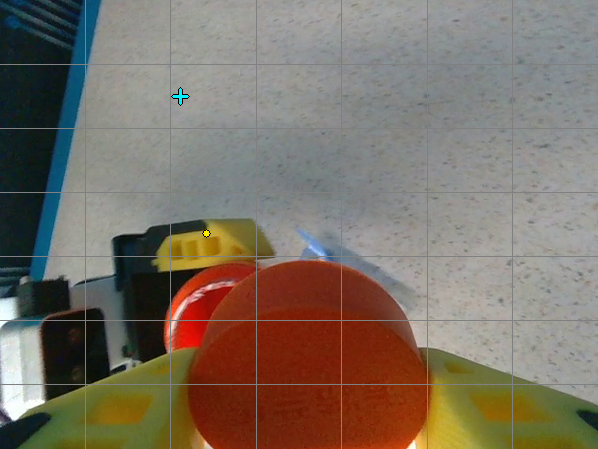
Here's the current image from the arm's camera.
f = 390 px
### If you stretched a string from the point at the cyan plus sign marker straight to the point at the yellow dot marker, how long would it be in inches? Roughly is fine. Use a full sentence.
The real-world distance between the point at the cyan plus sign marker and the point at the yellow dot marker is approximately 16 inches.

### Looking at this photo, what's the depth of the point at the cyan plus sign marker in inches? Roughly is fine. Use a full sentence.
The point at the cyan plus sign marker lies at roughly 21 inches from the camera.

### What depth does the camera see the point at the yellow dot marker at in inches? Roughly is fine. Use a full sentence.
The depth of the point at the yellow dot marker is 8 inches.

